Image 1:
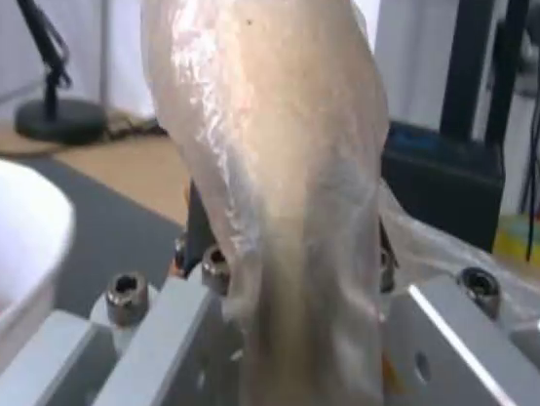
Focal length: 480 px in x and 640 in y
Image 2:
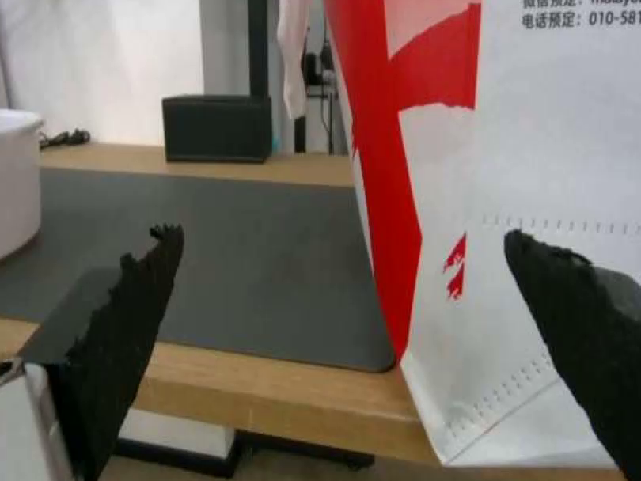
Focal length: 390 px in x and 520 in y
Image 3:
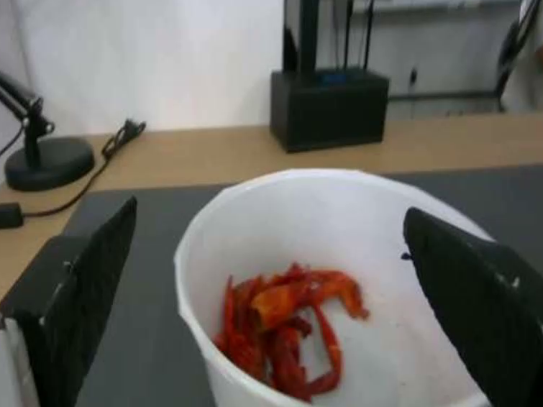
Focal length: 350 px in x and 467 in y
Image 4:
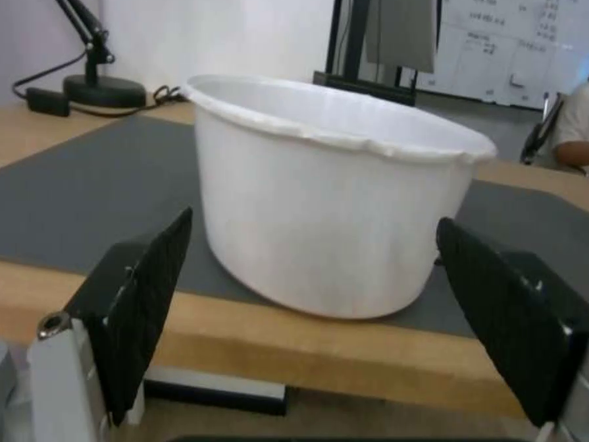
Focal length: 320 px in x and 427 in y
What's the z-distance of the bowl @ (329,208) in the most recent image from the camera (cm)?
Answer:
About 18.0 cm.
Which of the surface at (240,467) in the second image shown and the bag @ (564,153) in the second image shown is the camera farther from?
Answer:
The surface at (240,467) in the second image shown is farther.
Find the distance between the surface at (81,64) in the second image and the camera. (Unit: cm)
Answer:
Roughly 91.7 cm.
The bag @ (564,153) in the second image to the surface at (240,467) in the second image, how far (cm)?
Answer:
Straight line: 132.0 cm.
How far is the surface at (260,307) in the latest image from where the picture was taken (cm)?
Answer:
It's 22.6 cm away.
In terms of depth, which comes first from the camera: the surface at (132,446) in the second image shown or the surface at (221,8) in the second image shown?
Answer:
I'd say the surface at (221,8) in the second image shown.
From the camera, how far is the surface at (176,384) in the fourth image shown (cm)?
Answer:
Close to 112.7 cm.
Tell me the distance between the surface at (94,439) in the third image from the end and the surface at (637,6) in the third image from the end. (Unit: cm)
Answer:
About 20.4 cm apart.
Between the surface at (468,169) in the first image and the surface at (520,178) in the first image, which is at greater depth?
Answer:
the surface at (520,178) in the first image
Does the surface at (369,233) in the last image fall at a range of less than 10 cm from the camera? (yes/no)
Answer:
No.
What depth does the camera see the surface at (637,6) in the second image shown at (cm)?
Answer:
The depth is 14.5 cm.
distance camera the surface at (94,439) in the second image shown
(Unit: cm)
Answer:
About 8.0 cm from the camera.
